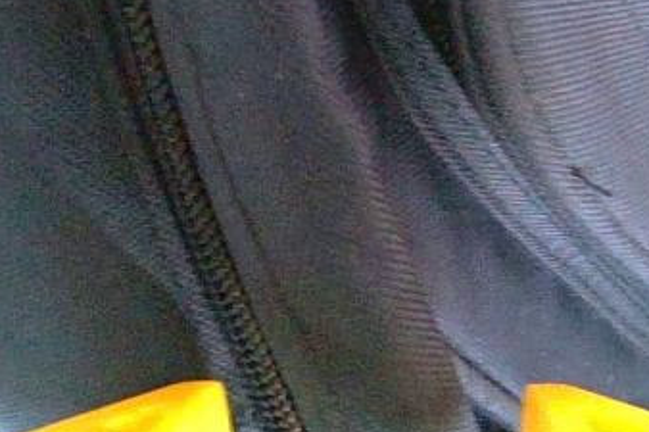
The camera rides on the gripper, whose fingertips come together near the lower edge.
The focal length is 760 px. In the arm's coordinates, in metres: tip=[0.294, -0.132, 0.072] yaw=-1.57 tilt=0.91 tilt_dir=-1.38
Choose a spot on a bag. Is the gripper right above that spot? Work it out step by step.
Bag: pixel (377, 68)
Going straight down, the gripper lands at: (358, 407)
Gap right in the image ≈ 0.020 m
Gap up in the image ≈ 0.038 m
Image right, in the arm's axes = (cos(yaw), sin(yaw)) = (cos(-1.57), sin(-1.57)) = (0.001, -1.000)
Image up, in the arm's axes = (-sin(yaw), cos(yaw)) = (1.000, 0.001)
Move = gap right · image right + gap up · image up = 0.020 · (0.001, -1.000) + 0.038 · (1.000, 0.001) = (0.038, -0.020) m
Goal = tip + move = (0.294, -0.132) + (0.038, -0.020) = (0.332, -0.152) m
Length of the move = √(0.038² + (-0.020)²) = 0.043 m
Lined up (within 0.02 m)? 0.043 ≥ 0.02, so no
